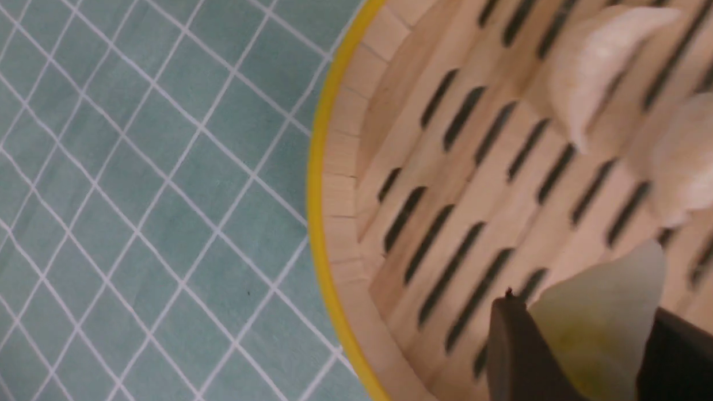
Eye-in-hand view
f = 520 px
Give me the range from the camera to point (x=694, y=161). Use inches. Roughly 7.1 inches from the viewpoint.
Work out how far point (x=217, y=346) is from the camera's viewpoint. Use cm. Somewhere near 31.0 centimeters.
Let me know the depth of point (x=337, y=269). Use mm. Roughly 207 millimeters from the viewpoint.
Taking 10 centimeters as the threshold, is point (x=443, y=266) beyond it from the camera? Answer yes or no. yes
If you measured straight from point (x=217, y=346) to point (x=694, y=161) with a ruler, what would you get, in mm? 258 millimeters or so.
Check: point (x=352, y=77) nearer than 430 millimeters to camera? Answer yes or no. yes
